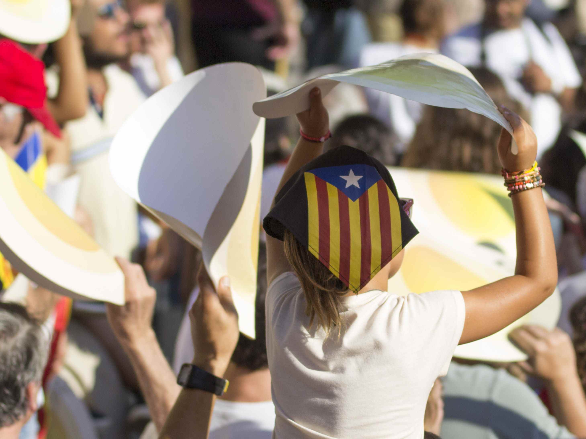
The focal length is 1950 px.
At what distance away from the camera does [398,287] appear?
5.18m

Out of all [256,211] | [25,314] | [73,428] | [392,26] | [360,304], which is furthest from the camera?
[392,26]

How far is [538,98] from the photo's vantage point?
1056 centimetres

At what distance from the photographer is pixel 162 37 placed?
9.38 meters

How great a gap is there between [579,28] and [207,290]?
10924mm

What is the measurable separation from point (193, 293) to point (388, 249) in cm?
243

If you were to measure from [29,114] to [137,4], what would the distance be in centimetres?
363

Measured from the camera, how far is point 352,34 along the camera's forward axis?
1230cm

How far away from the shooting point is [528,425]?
16.7ft

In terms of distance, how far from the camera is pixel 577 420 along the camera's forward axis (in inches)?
205

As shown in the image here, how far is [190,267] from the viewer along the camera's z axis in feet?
27.4

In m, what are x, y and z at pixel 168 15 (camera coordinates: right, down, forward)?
(-0.76, -1.25, 11.92)

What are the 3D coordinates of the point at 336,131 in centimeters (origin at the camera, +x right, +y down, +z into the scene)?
(18, -37, 818)

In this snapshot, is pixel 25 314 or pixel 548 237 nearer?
pixel 548 237

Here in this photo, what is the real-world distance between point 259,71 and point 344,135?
420cm

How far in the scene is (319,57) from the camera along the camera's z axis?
13.5 metres

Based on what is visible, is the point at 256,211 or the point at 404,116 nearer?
the point at 256,211

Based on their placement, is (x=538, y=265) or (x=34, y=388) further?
(x=34, y=388)

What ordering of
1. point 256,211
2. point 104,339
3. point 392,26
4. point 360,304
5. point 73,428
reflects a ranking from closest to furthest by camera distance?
1. point 360,304
2. point 256,211
3. point 73,428
4. point 104,339
5. point 392,26

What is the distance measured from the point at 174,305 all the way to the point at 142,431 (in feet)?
8.34

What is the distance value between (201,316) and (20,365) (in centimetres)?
91

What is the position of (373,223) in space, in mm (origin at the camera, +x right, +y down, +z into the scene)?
(125, 6, 3010)

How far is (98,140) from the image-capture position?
26.7 ft
